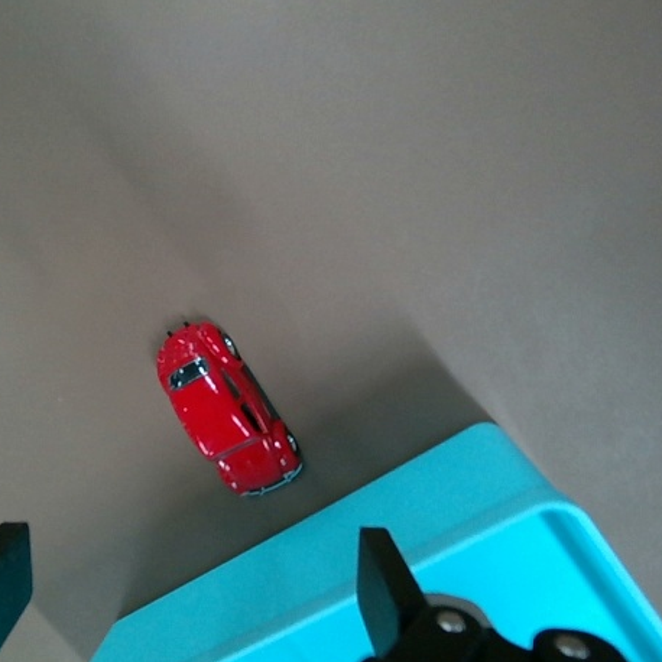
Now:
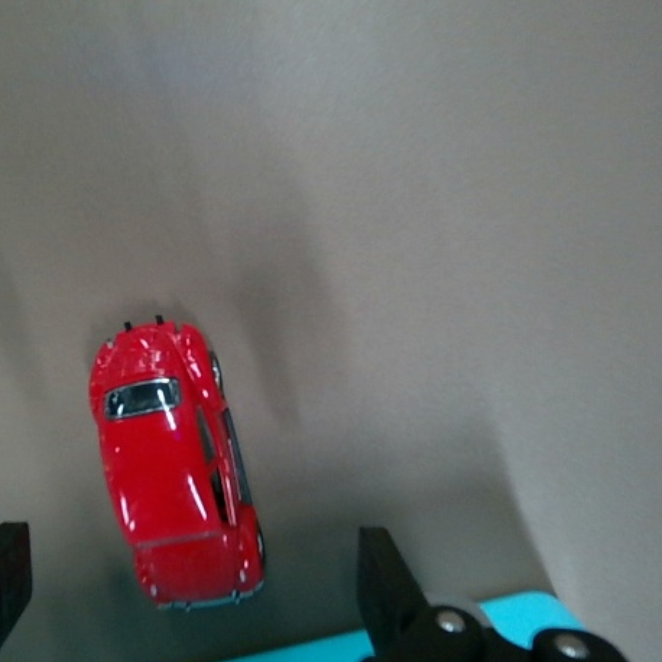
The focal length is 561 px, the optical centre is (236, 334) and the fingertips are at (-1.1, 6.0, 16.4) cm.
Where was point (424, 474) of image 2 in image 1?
[382, 367]
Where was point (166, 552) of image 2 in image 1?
[233, 459]
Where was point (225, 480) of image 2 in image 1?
[251, 407]
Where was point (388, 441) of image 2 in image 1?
[353, 352]
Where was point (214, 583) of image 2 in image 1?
[269, 471]
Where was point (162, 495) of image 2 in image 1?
[218, 427]
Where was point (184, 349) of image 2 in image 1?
[204, 338]
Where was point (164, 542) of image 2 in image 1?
[229, 454]
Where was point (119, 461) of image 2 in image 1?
[187, 416]
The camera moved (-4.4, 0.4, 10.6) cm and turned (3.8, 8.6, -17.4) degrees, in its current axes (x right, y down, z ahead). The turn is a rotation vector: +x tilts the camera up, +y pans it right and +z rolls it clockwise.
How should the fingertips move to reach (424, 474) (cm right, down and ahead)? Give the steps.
In image 1: (382, 367)
Lens distortion: small
Corrected for the turn = (382, 367) rotated by (-3.8, -8.6, 17.4) degrees = (275, 432)
Disparity in x = 275 - 424 = -149 px
Pixels from centre = 275 - 236 = 39 px
Depth = (focal length * move right - pixels from centre * move ahead) / disparity = (561 * (-4.4) - 39 * 10.6) / (-149) = (-2468.4 - 413.4) / (-149) = -2881.8 / (-149) = 19.3 cm
Right of the camera = (x - centre x) * depth / focal length = (424 - 236) * 19.3 / 561 = 6.5 cm
Down from the camera = (y - centre y) * depth / focal length = (474 - 334) * 19.3 / 561 = 4.8 cm
From the fingertips = (right, down, depth) - fingertips = (6.5, 4.8, 19.3) - (-1.1, 6.0, 16.4) = (7.6, -1.2, 2.9) cm
Between the fingers? no
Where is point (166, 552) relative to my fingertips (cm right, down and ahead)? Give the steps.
In image 1: (233, 459)
Lens distortion: small
Corrected for the turn = (233, 459) rotated by (-3.8, -8.6, 17.4) degrees = (104, 481)
Disparity in y = 481 - 552 = -71 px
Pixels from centre = 481 - 334 = 147 px
Depth = (focal length * move down - pixels from centre * move ahead) / disparity = (561 * 0.4 - 147 * 10.6) / (-71) = (224.4 - 1558.2) / (-71) = -1333.8 / (-71) = 18.8 cm
Right of the camera = (x - centre x) * depth / focal length = (166 - 236) * 18.8 / 561 = -2.3 cm
Down from the camera = (y - centre y) * depth / focal length = (552 - 334) * 18.8 / 561 = 7.3 cm
From the fingertips = (right, down, depth) - fingertips = (-2.3, 7.3, 18.8) - (-1.1, 6.0, 16.4) = (-1.2, 1.3, 2.4) cm
Between the fingers? no
